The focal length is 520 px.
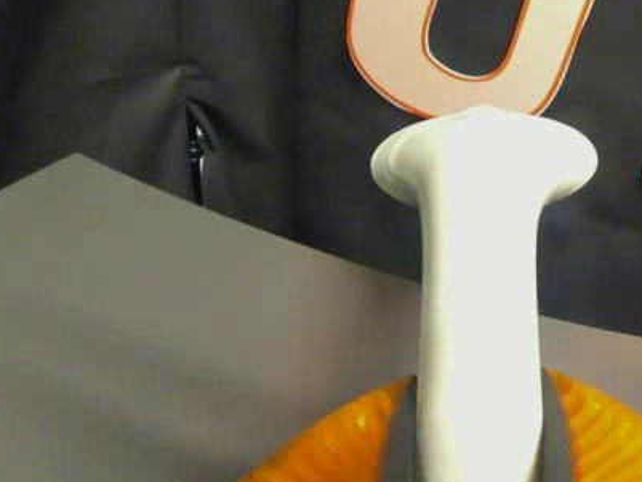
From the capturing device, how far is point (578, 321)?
74.1 cm

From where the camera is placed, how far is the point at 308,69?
2.474 ft

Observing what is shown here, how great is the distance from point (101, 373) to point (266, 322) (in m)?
0.107

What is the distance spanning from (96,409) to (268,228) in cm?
70.6

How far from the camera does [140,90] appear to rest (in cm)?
71.2

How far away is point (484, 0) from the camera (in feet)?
1.856

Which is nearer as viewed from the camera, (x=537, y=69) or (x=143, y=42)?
(x=537, y=69)

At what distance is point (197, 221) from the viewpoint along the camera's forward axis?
1.280 ft

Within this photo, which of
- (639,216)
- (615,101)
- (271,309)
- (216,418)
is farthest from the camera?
(639,216)

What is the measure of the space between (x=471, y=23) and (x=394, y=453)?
63.5 cm

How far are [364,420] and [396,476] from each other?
0.091 ft

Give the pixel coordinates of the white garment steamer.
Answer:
(481,322)

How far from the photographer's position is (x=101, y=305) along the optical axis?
0.298 metres

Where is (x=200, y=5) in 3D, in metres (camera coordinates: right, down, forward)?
(-0.200, -0.378, 0.691)

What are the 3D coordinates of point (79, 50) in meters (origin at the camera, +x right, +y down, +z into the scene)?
(-0.331, -0.253, 0.586)

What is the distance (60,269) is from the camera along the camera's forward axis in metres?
0.314

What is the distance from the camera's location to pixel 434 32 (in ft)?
2.048

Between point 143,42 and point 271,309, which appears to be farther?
point 143,42
